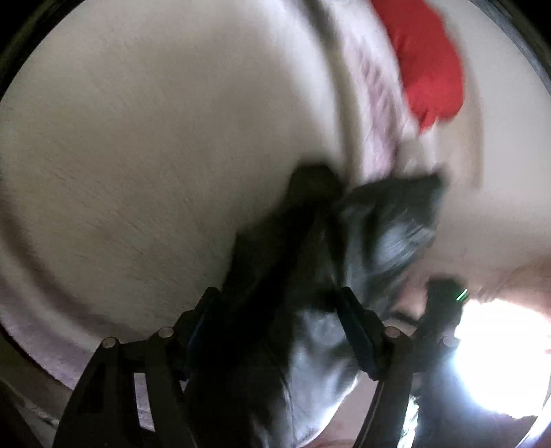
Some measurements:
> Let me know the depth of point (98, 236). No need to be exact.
Maybe 84 millimetres.
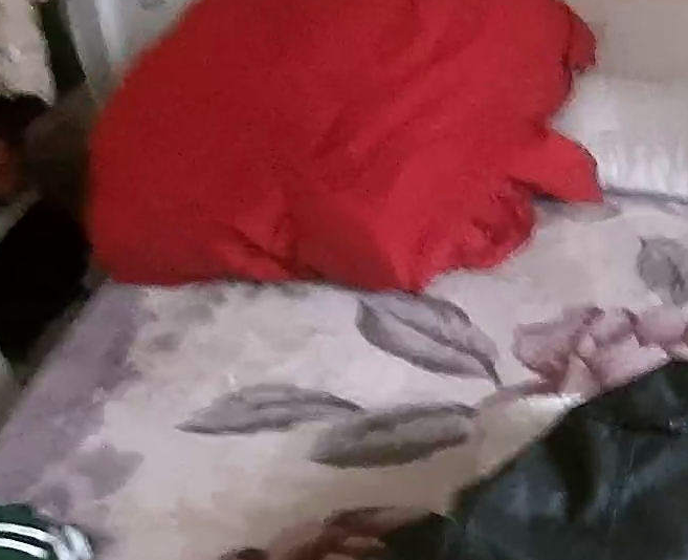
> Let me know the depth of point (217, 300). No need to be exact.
Maybe 917 millimetres.
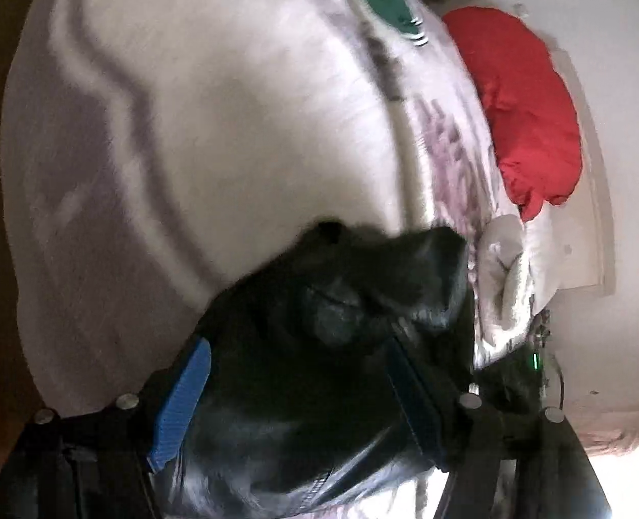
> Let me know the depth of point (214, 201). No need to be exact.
Maybe 216 millimetres.
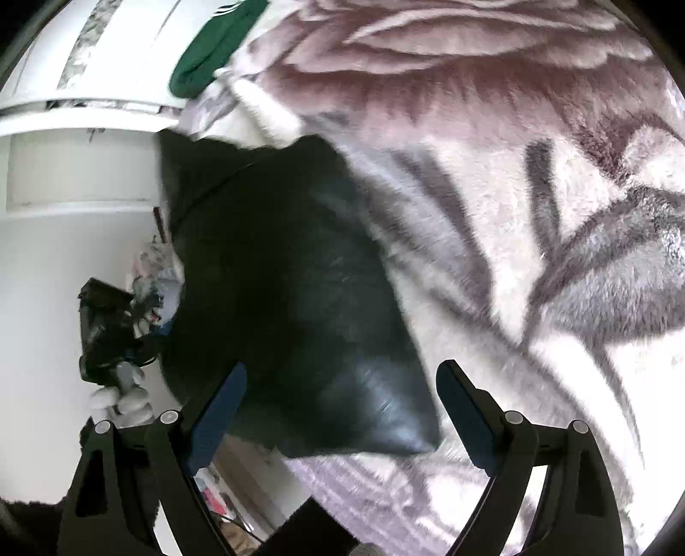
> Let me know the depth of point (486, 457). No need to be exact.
Maybe 63 millimetres.
